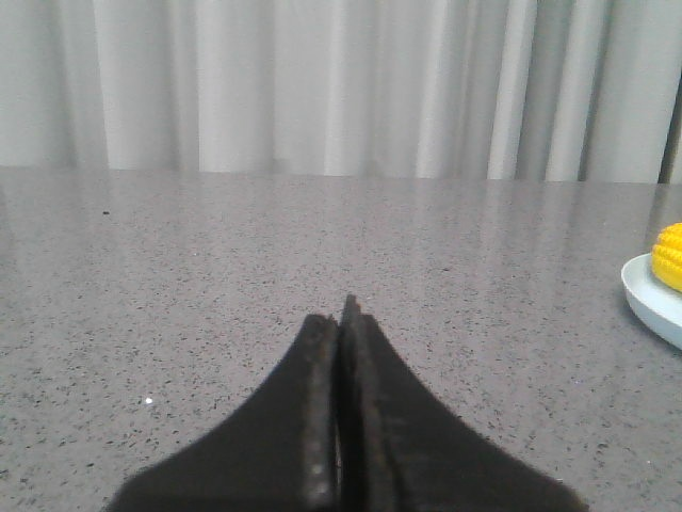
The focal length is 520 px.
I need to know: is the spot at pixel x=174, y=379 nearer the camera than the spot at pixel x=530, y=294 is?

Yes.

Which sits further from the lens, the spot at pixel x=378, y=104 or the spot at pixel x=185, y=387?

The spot at pixel x=378, y=104.

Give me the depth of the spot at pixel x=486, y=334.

329 mm.

